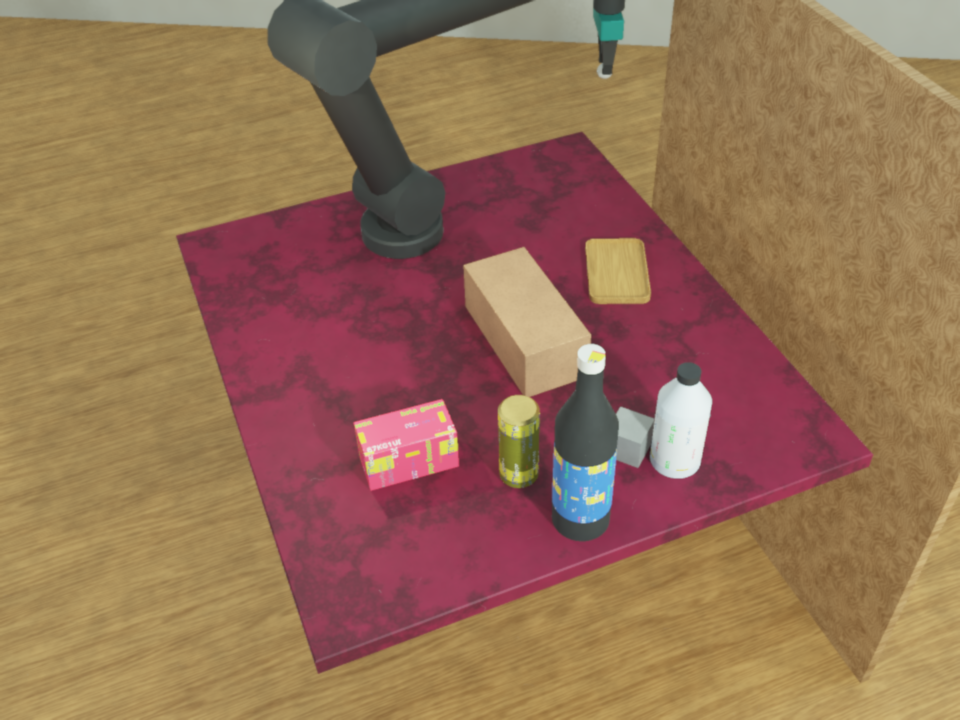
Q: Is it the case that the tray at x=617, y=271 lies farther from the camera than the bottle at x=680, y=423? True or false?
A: true
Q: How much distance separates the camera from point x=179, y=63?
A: 3.80 metres
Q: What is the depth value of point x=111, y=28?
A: 4.02 metres
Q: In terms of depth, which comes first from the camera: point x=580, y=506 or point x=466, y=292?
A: point x=580, y=506
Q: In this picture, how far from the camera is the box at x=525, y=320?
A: 1.50 metres
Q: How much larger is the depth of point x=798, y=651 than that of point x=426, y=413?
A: 0.65 metres
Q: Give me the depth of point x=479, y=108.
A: 3.52 metres
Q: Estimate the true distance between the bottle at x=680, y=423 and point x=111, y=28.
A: 3.48 metres
